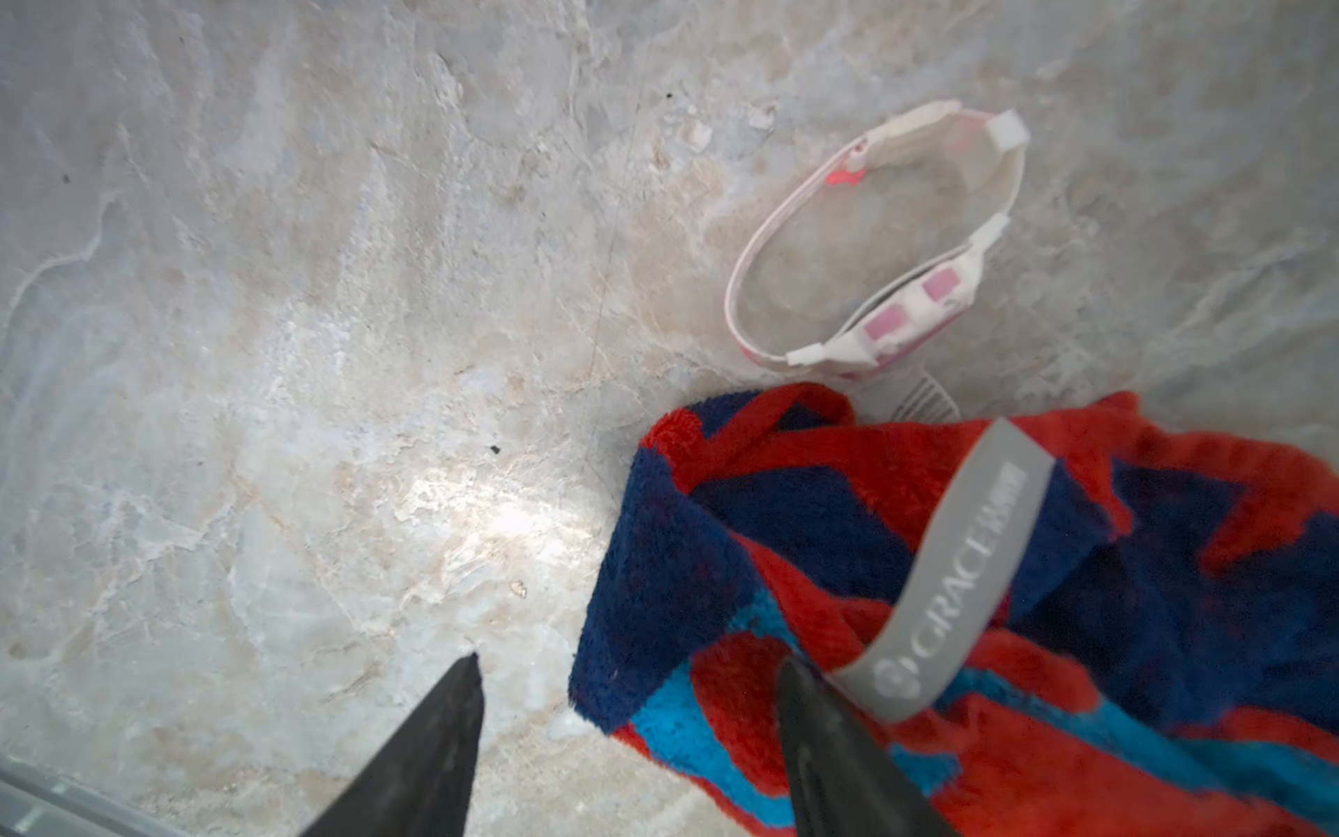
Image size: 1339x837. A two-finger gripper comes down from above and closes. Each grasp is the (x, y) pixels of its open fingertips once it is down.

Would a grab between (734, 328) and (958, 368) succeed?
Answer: No

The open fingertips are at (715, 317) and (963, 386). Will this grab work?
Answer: No

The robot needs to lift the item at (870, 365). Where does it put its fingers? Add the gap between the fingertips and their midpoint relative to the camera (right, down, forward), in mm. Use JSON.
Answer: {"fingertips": [[837, 243], [1012, 280]], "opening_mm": 43, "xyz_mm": [71, -37, 118]}

